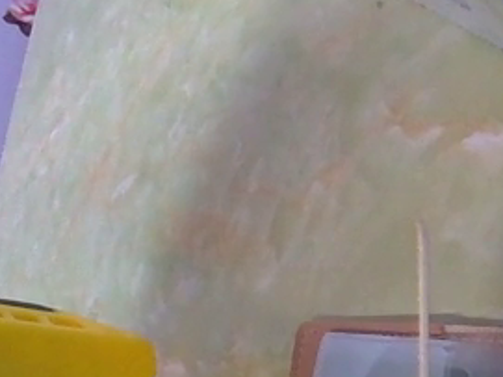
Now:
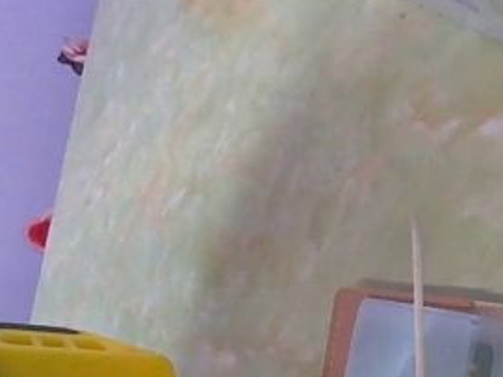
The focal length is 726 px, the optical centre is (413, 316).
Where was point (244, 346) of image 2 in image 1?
[194, 356]
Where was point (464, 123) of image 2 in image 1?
[447, 133]
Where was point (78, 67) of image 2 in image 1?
[26, 28]
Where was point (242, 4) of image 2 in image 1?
out of view
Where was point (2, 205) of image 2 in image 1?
out of view
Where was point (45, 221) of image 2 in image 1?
out of view
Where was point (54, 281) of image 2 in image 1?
out of view
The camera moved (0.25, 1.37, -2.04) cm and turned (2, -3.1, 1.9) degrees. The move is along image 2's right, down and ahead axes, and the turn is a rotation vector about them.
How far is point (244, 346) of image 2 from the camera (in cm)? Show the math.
In image 1: (194, 356)
Lens distortion: small
With the camera's turn undone = (194, 356) rotated by (-2, 3.1, -1.9) degrees = (238, 387)
Disparity in y = 387 - 346 = 41 px
Pixels from centre = 387 - 316 = 71 px
Depth = (focal length × move down - pixels from centre × move ahead) / disparity = (726 × 1.37 - 71 × (-2.04)) / 41 = (994.62 - (-144.84)) / 41 = 1139.46 / 41 = 27.8 cm
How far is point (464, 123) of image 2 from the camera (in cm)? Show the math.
In image 1: (447, 133)
Lens distortion: small
With the camera's turn undone = (447, 133) rotated by (-2, 3.1, -1.9) degrees = (480, 157)
Disparity in y = 157 - 123 = 34 px
Pixels from centre = 157 - 316 = -159 px
Depth = (focal length × move down - pixels from centre × move ahead) / disparity = (726 × 1.37 - (-159) × (-2.04)) / 34 = (994.62 - 324.36) / 34 = 670.26 / 34 = 19.7 cm
